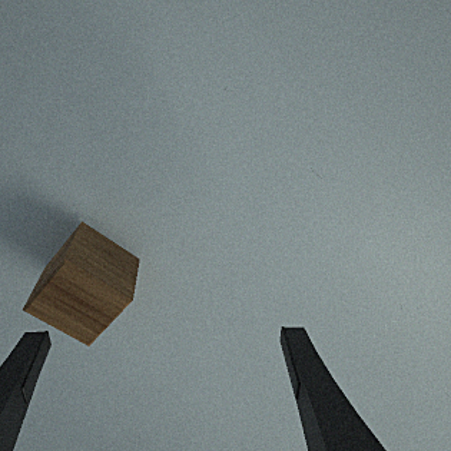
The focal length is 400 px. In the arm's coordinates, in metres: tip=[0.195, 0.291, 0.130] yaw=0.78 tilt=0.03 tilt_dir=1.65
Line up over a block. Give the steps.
Block: pixel (85, 285)
Where the gripper would land: (169, 253)
Error right in the image ≈ -0.030 m
Error up in the image ≈ 0.007 m (measured in the arm's xy plane; from this camera angle, the point appears below the landing spot)
Image right, in the arm's axes = (cos(yaw), sin(yaw)) = (cos(0.78), sin(0.78)) = (0.711, 0.703)
Image up, in the arm's axes = (-sin(yaw), cos(yaw)) = (-0.703, 0.711)
Move = error right * image right + error up * image up = -0.030 * (0.711, 0.703) + 0.007 * (-0.703, 0.711) = (-0.026, -0.016) m
Target = tip + move = (0.195, 0.291) + (-0.026, -0.016) = (0.169, 0.275) m
Length of the move = sqrt((-0.026)^2 + (-0.016)^2) = 0.031 m
Lined up before the move (within 0.02 m)? 0.031 >= 0.02, so no
